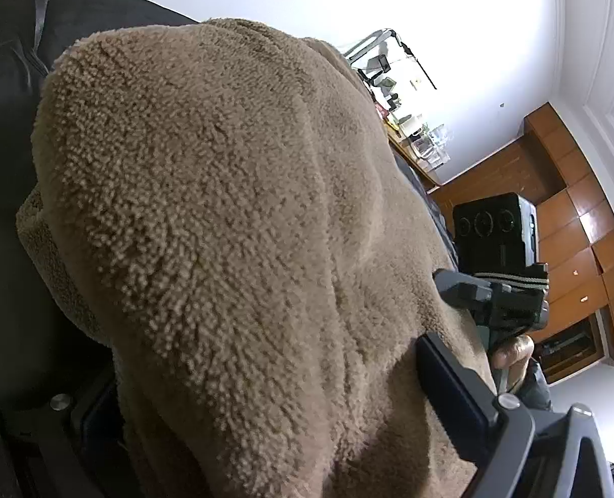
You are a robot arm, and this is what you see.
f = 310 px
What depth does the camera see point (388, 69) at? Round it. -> 1.8 metres
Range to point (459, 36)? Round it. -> 1.6 metres
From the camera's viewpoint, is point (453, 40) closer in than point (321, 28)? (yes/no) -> No
